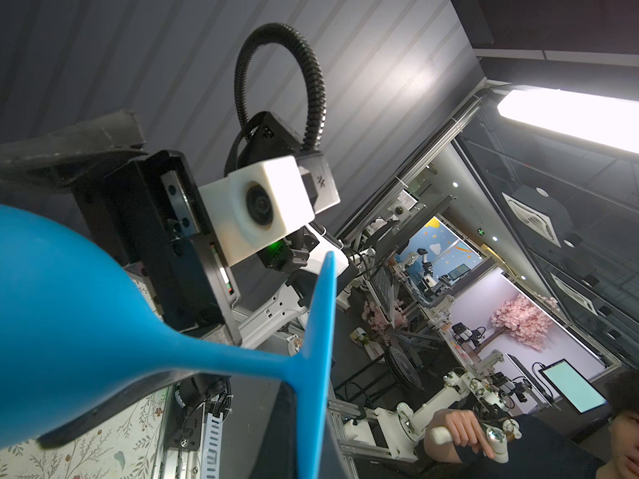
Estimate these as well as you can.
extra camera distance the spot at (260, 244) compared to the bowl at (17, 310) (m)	0.071
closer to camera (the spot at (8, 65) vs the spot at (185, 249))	spot at (185, 249)
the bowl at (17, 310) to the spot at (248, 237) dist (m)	0.087
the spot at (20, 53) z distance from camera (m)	0.437
